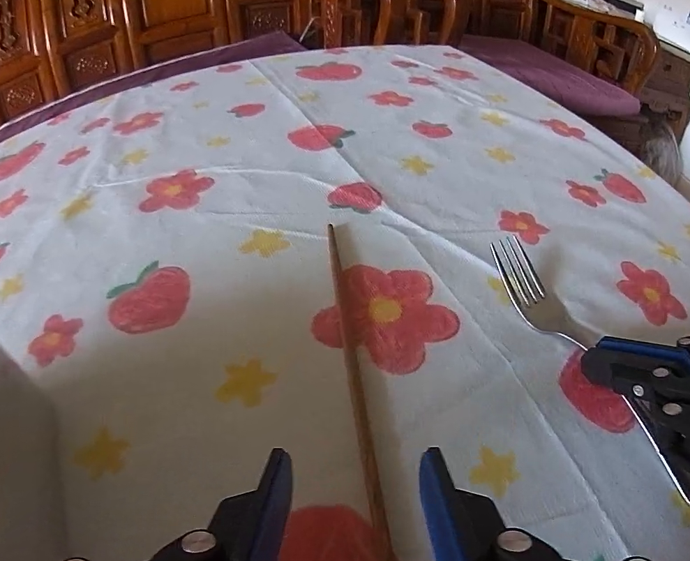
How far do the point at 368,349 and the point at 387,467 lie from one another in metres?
0.057

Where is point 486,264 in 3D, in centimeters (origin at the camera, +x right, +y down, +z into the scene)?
(8.1, -1.1, 23.7)

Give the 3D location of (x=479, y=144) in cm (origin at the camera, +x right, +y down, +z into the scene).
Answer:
(11.5, -12.3, 35.1)

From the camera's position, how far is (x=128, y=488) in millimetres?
143

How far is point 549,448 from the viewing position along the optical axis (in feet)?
0.519

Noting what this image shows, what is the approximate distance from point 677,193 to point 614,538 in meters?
0.369

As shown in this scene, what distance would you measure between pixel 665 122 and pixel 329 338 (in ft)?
5.632

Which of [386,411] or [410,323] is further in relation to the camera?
[410,323]

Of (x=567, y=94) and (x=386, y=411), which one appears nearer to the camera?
(x=386, y=411)

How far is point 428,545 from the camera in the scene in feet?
0.431

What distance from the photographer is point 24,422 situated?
12.9cm

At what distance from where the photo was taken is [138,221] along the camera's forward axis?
266 mm

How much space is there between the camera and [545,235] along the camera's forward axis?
0.262 m

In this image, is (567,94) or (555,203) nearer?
(555,203)

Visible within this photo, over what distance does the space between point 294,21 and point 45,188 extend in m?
0.983

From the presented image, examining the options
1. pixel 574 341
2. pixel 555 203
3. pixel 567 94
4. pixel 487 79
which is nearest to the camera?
pixel 574 341

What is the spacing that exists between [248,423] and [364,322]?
7.3cm

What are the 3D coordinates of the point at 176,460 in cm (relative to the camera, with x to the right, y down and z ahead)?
(-6.9, 7.1, 15.3)

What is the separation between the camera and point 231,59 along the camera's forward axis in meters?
0.890

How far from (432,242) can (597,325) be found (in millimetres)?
107

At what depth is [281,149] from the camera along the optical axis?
1.079 ft

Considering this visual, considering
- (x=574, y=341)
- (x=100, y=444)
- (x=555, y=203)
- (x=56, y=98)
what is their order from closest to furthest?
(x=100, y=444)
(x=574, y=341)
(x=555, y=203)
(x=56, y=98)

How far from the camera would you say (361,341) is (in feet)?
0.647
